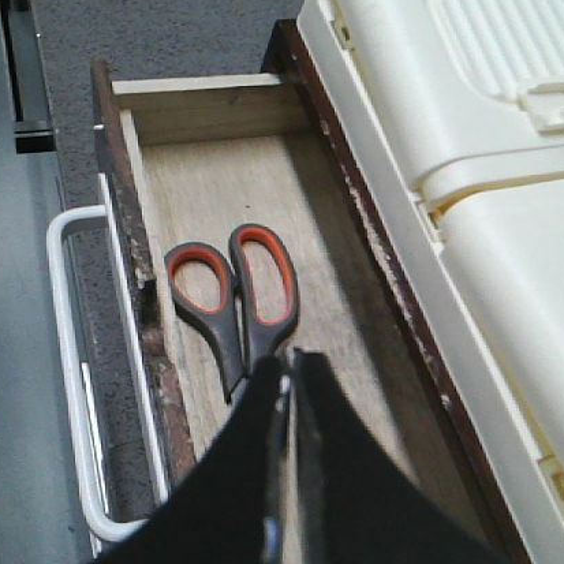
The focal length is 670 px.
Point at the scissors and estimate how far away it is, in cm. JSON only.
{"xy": [215, 324], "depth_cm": 36.1}
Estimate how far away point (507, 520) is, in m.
0.26
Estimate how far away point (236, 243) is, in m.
0.39
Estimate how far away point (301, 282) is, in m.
0.40
